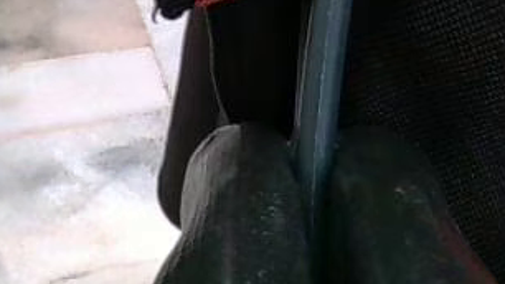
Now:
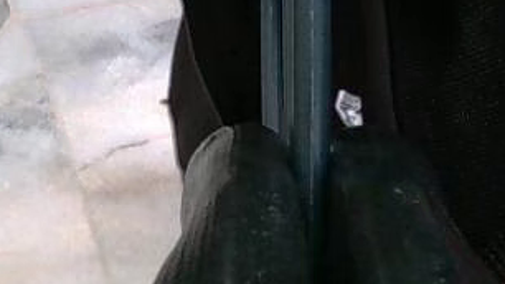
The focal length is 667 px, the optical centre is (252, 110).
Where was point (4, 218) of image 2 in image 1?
out of view
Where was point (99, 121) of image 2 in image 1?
[39, 251]
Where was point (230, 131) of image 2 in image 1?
on the gripper
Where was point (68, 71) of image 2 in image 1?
[9, 199]
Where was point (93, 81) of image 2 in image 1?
[34, 209]
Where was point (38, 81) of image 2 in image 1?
out of view
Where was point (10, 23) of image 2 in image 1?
out of view
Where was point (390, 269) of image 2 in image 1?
on the gripper
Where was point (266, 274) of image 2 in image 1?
on the gripper
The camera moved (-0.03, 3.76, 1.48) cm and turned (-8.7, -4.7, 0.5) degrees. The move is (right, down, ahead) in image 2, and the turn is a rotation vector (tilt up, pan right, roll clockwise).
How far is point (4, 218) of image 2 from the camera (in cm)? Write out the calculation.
Match in image 1: out of view, so can't triangulate
Depth by eye ≈ 85.9 cm
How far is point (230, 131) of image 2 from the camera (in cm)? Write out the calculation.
Match in image 1: it moves with the camera, so can't triangulate
Depth by eye ≈ 8.0 cm
